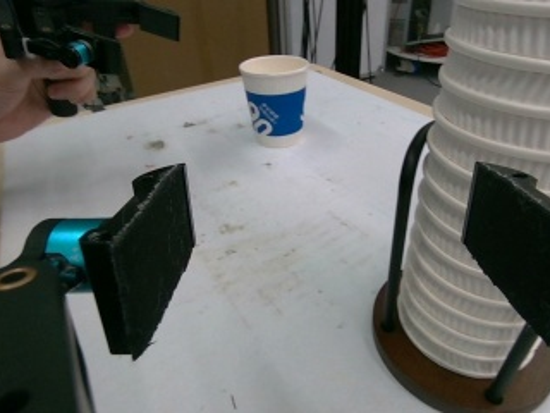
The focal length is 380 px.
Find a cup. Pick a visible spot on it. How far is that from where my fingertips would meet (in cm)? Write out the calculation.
Where the fingertips would meet: at (328, 227), depth ~ 11.2 cm
Cup: at (284, 105), depth ~ 42.4 cm
Forward = object depth - fingertip depth = 42.4 - 11.2 = 31.2 cm
Right of the fingertips ~ -2.5 cm
Down from the fingertips ~ -12.0 cm
Distance = sqrt(forward**2 + right**2 + down**2) = sqrt(31.2**2 + (-2.5)**2 + (-12.0)**2) = 33.5 cm
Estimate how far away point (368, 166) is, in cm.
41.4
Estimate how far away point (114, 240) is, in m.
0.068
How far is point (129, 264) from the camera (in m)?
0.072
